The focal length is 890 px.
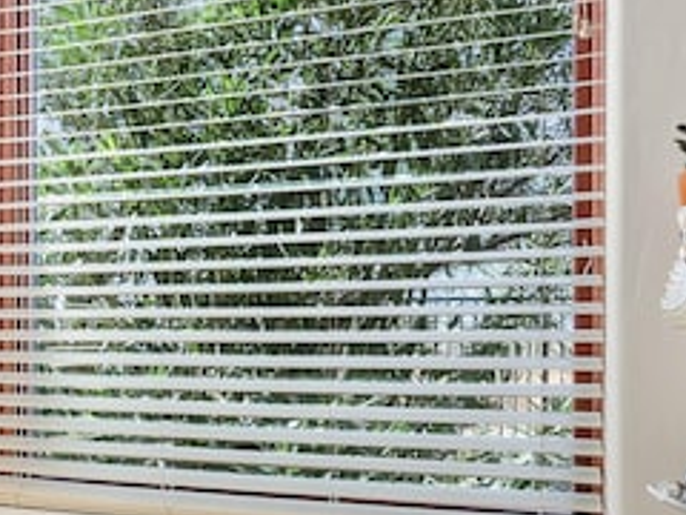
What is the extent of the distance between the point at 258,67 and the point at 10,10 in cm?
61

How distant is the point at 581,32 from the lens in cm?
163

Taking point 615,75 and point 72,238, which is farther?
point 72,238

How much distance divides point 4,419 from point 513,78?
123 cm

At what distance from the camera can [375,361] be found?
164 centimetres

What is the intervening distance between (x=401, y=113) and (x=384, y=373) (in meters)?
0.48

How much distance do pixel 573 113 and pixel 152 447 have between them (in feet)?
3.25

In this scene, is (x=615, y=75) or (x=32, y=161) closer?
(x=615, y=75)

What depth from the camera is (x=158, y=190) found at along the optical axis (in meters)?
1.81

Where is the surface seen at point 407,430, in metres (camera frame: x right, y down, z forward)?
(0.11, 0.32, 1.64)

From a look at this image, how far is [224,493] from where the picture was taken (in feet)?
5.63

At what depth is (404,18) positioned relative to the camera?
1704 millimetres

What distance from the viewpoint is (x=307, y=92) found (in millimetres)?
1736

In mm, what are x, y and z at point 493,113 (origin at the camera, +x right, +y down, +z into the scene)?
(250, -245, 1661)

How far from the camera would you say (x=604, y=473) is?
1541 millimetres

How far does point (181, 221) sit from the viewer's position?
1.77 meters

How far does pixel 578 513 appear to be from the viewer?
5.16ft

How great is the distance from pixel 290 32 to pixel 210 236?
0.41 meters

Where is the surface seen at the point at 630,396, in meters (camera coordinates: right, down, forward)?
(0.45, 0.23, 1.50)

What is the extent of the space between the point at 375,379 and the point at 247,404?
25 centimetres

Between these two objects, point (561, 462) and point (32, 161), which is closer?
point (561, 462)
